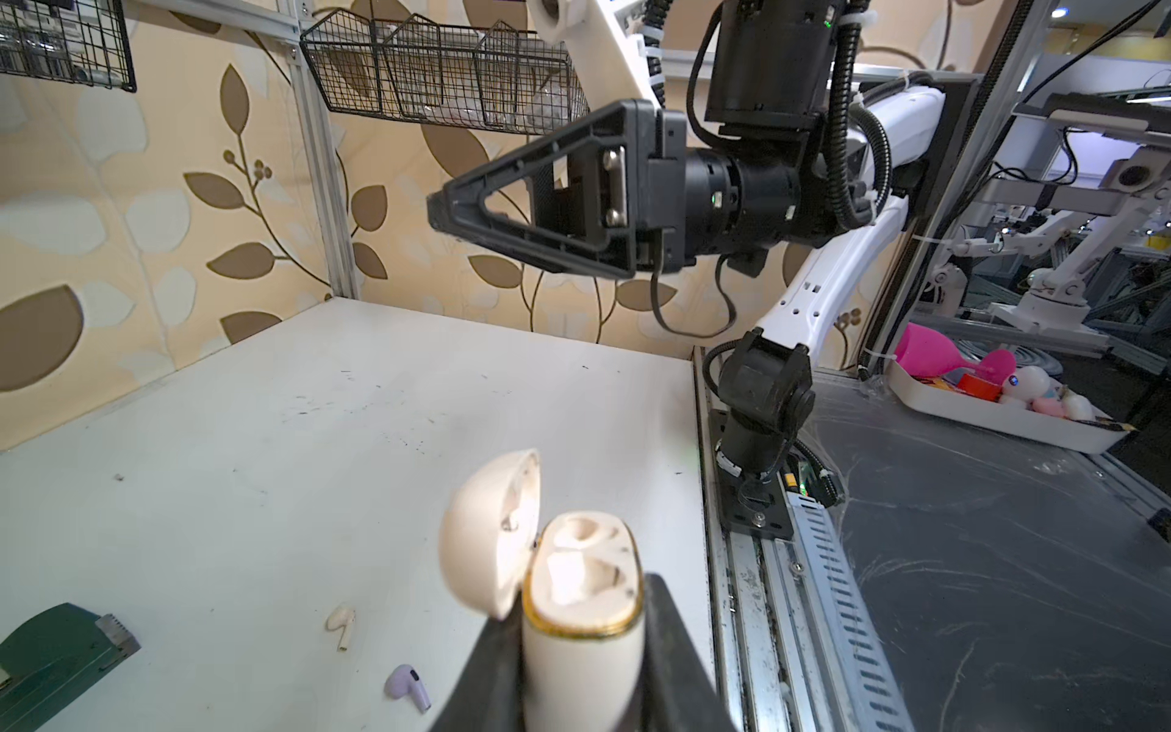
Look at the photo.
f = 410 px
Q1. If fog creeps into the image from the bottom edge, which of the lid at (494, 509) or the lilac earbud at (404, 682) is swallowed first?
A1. The lilac earbud

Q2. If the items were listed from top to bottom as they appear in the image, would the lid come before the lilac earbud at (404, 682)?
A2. Yes

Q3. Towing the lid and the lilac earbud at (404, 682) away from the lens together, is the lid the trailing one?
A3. Yes

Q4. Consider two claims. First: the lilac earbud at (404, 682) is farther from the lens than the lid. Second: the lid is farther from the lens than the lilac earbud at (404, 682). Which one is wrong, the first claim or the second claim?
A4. The second claim

